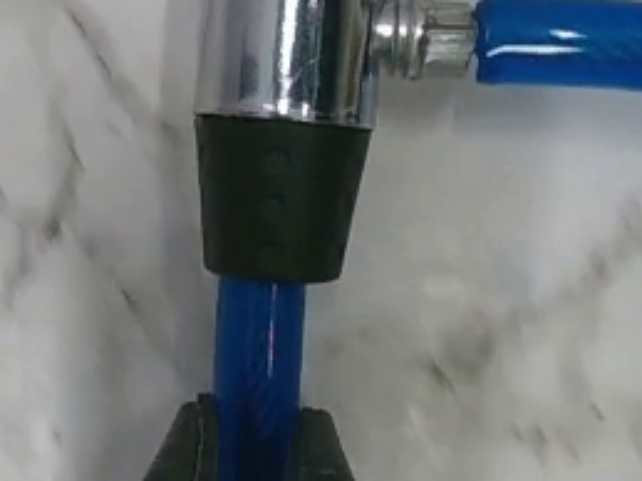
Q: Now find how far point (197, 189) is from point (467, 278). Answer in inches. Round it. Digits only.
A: 2
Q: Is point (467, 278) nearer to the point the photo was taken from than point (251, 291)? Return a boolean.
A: False
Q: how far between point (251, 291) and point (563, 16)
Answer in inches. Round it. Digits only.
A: 2
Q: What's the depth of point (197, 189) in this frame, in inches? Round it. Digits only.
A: 6
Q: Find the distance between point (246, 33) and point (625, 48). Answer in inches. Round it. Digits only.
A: 2
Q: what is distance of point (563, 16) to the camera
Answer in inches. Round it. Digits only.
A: 5
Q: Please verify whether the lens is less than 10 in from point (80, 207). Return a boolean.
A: True
